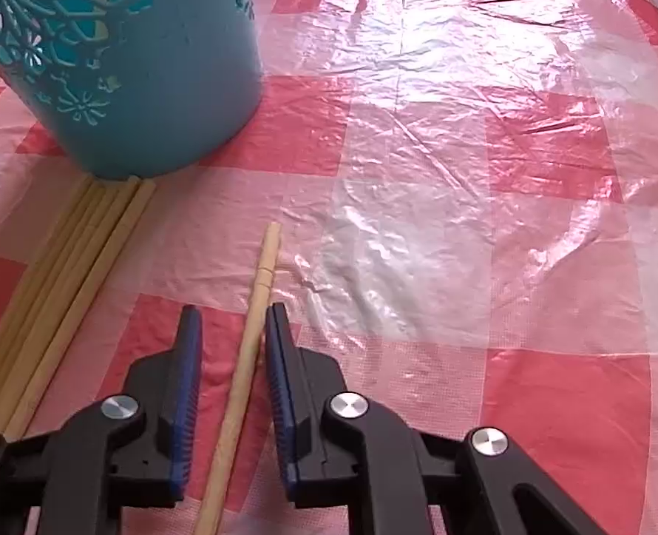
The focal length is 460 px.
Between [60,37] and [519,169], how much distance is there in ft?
0.526

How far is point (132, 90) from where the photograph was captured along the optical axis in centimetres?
13.0

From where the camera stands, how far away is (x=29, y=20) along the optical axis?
9.4cm

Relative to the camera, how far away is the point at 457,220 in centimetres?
14.7

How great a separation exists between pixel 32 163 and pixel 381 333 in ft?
0.583

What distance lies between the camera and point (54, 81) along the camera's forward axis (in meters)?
0.117

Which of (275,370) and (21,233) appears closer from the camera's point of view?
(275,370)

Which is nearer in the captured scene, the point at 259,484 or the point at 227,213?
the point at 259,484

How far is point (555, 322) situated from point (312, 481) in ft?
0.297

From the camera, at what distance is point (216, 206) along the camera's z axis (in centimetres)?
16.0

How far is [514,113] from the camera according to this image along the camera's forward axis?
168 mm

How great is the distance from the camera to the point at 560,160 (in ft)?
0.507

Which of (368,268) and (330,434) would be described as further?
(368,268)

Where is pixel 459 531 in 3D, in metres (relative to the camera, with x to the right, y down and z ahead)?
(0.026, 0.048, 0.070)

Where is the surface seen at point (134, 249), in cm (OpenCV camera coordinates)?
(-6.9, -0.5, 15.2)

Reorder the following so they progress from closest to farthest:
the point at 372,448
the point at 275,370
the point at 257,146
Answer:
the point at 372,448 → the point at 275,370 → the point at 257,146

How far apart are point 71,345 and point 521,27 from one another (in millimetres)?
249

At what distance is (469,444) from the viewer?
0.075 meters

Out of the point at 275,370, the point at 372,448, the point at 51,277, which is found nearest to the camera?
the point at 372,448

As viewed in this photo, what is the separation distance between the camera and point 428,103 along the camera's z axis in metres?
0.176

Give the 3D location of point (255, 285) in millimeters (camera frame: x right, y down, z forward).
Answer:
(-23, 6, 141)

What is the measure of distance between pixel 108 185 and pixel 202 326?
81 mm

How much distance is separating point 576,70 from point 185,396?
0.209 metres
